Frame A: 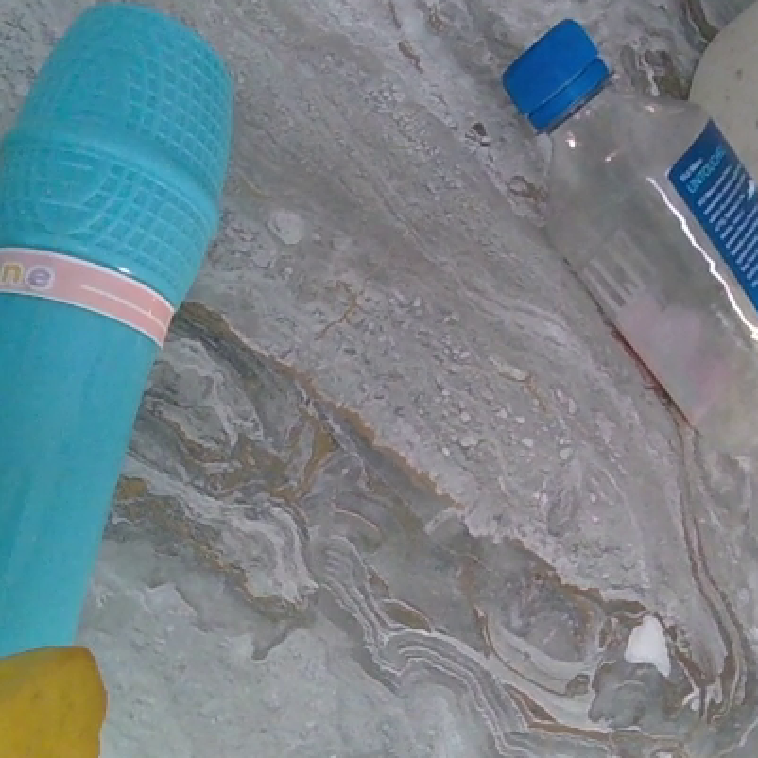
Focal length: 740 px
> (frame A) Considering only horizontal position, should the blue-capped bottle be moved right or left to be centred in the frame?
left
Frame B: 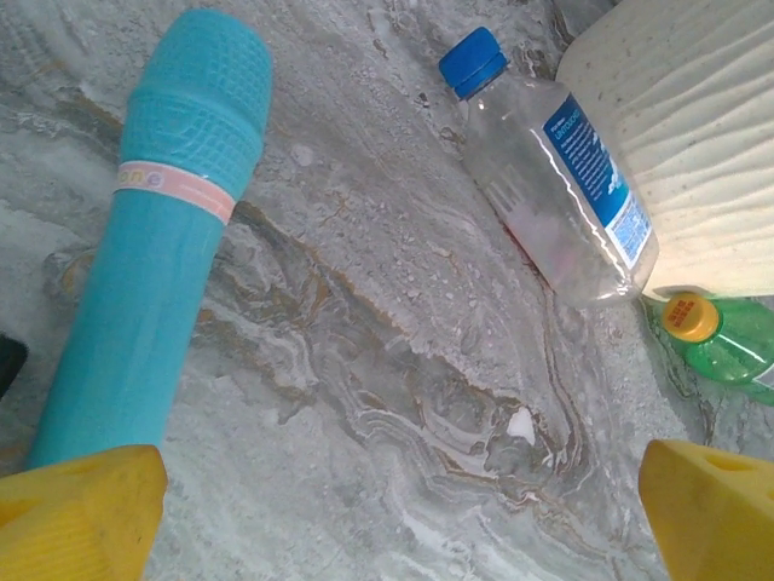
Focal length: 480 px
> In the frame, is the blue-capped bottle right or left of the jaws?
right
